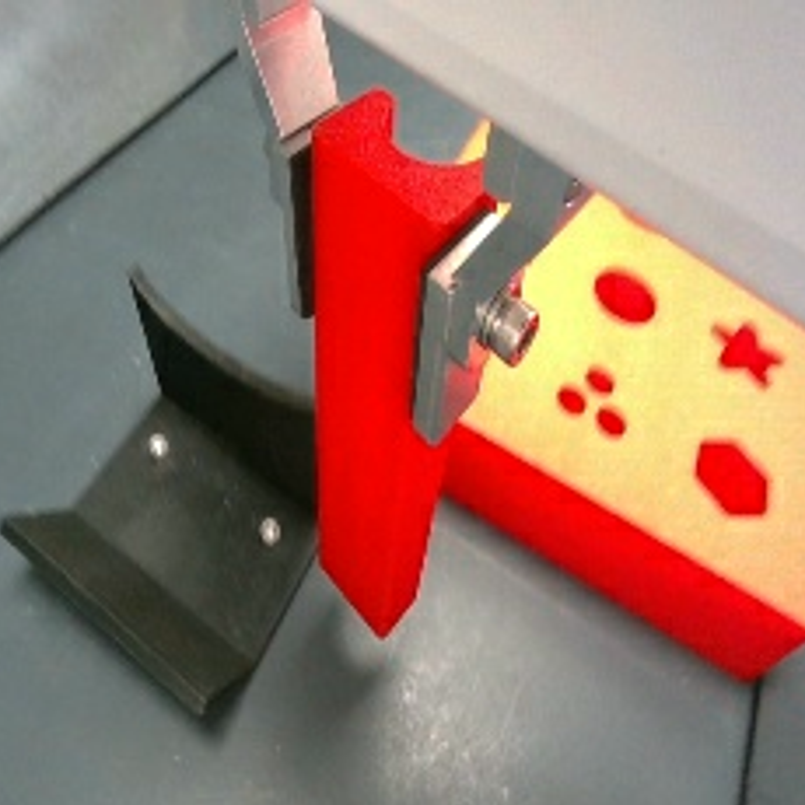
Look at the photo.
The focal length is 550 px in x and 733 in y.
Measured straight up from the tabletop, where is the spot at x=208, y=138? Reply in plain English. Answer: Measured up from the tabletop, the spot at x=208, y=138 is at 0.000 m.
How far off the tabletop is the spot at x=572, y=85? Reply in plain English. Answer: Relative to the tabletop, the height of the spot at x=572, y=85 is 0.222 m.
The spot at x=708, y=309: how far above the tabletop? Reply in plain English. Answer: The spot at x=708, y=309 is 0.050 m above the tabletop.
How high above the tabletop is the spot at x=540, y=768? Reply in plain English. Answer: The spot at x=540, y=768 is 0.000 m above the tabletop.
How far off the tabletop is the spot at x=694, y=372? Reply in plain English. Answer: Measured up from the tabletop, the spot at x=694, y=372 is at 0.050 m.
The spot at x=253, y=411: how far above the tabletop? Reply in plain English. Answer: Relative to the tabletop, the height of the spot at x=253, y=411 is 0.042 m.
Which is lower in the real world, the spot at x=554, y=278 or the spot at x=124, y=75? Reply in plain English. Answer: Of the spot at x=554, y=278 and the spot at x=124, y=75, the spot at x=124, y=75 is lower.
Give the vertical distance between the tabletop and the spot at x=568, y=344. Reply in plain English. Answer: The spot at x=568, y=344 is 0.050 m above the tabletop.
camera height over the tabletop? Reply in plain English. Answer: The lens's height over the tabletop is 0.255 m.
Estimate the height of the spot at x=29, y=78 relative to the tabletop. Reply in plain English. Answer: Measured up from the tabletop, the spot at x=29, y=78 is at 0.046 m.
